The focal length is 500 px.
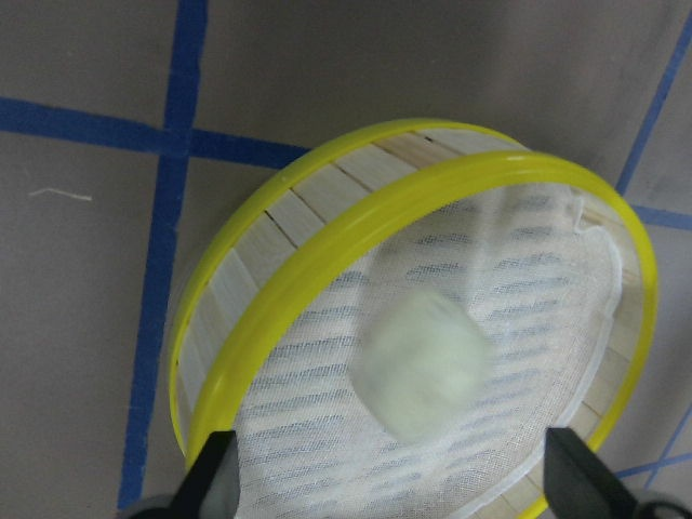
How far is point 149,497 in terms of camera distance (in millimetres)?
229

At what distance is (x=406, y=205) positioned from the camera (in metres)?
0.15

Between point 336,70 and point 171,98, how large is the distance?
0.06 metres

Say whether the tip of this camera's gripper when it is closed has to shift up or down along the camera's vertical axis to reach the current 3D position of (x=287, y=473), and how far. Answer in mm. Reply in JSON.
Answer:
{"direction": "down", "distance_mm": 39}

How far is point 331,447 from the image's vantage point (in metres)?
0.23

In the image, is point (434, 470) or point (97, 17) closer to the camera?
point (97, 17)

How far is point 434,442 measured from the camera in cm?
26.7

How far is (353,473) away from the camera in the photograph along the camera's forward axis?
24.8 cm

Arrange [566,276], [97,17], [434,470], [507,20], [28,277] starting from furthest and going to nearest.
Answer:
[434,470] > [566,276] > [507,20] > [28,277] > [97,17]

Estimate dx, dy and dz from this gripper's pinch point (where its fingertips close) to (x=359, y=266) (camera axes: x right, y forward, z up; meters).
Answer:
(-0.008, 0.034, 0.055)

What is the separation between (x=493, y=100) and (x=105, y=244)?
0.17 meters

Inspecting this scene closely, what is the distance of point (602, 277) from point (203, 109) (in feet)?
0.66

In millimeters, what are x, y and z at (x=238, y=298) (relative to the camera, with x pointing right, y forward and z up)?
(-37, 163, -13)

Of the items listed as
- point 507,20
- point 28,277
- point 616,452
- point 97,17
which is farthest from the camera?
point 616,452

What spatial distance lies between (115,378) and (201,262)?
6.1 cm

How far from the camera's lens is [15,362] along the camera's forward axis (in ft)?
0.60

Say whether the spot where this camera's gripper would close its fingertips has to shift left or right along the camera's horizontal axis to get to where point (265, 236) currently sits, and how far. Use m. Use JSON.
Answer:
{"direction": "left", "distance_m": 0.041}

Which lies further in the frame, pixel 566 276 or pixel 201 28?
pixel 566 276

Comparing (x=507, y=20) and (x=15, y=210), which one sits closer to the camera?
(x=15, y=210)

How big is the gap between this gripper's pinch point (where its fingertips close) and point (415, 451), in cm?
11.4

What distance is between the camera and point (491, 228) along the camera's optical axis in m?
0.22

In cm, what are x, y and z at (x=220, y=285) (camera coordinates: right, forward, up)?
(-4.7, 17.8, -1.0)

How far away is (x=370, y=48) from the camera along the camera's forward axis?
0.623 ft

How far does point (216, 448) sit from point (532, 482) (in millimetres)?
222

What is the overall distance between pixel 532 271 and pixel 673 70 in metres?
0.14

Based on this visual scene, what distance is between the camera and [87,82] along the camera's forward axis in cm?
15.6

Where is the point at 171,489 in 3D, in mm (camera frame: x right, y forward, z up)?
(-86, 239, -110)
